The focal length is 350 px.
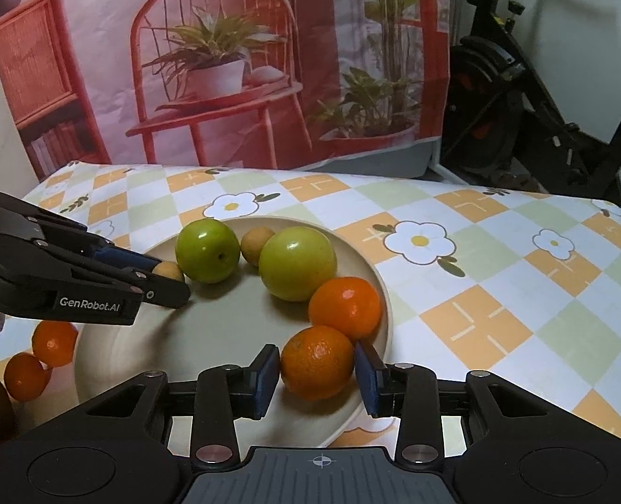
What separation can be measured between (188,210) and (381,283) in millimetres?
231

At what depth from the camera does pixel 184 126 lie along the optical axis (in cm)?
80.5

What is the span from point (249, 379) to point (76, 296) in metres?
0.088

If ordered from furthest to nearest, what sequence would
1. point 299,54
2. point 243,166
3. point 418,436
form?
1. point 243,166
2. point 299,54
3. point 418,436

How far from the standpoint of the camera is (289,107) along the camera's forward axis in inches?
34.91

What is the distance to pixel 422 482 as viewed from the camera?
0.155ft

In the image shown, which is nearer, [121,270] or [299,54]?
[121,270]

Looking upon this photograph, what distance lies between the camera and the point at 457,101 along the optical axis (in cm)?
107.8

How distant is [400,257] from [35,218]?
0.849 feet

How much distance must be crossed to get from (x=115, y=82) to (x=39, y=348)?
2.359 ft

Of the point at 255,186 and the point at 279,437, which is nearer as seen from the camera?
the point at 279,437

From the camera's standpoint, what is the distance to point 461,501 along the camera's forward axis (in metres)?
0.041

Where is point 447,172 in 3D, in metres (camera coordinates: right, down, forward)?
(0.499, -0.295, 1.192)

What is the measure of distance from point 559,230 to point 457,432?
230mm

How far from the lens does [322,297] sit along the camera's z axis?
187 mm

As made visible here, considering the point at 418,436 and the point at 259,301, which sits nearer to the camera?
the point at 418,436

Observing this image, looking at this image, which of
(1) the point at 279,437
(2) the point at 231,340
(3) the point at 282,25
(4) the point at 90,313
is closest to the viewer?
(4) the point at 90,313

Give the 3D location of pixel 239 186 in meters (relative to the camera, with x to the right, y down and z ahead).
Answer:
(-0.078, -0.072, 0.373)

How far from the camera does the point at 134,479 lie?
0.044 meters

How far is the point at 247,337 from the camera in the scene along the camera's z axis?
0.679ft

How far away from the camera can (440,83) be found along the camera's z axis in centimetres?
99.1

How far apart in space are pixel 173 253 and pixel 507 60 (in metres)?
1.079

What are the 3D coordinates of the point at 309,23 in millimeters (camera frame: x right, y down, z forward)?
(-5, -590, 762)
